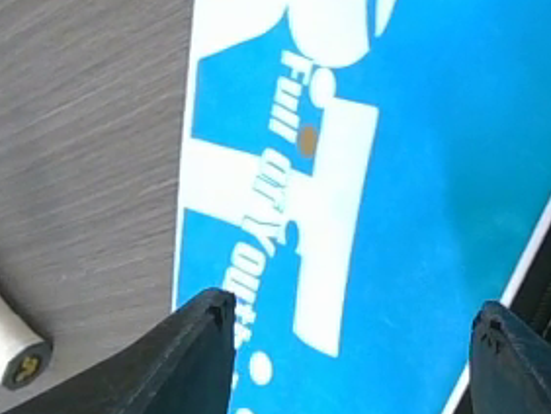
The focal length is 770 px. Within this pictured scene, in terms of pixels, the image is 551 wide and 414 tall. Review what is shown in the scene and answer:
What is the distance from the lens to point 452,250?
21.7cm

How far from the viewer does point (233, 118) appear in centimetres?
29.3

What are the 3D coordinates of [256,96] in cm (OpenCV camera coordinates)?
(-0.6, -4.0, 28.3)

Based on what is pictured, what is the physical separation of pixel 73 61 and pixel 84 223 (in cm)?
7.8

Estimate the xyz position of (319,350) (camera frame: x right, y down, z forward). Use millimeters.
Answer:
(15, 49, 258)

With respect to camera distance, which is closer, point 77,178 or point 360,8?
point 360,8

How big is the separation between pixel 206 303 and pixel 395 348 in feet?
0.359

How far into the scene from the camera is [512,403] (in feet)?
0.336

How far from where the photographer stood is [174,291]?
32.4 centimetres

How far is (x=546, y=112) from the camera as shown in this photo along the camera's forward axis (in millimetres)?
200

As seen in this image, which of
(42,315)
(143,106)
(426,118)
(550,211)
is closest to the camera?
(550,211)

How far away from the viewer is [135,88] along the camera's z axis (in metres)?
0.352

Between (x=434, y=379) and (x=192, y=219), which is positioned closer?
(x=434, y=379)

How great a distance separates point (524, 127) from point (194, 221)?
15.0cm

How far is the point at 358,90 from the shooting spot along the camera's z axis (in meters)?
0.240

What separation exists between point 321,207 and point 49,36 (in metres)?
0.199

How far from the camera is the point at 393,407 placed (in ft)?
0.775

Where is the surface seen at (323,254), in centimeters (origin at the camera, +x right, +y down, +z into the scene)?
(1.6, 1.6, 25.5)

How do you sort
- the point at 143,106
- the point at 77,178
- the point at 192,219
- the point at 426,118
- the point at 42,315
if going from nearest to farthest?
the point at 426,118, the point at 192,219, the point at 143,106, the point at 77,178, the point at 42,315

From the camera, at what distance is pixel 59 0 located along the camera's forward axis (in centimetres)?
37.8

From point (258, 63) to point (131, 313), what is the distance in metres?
0.150

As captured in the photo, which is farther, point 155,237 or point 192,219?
point 155,237
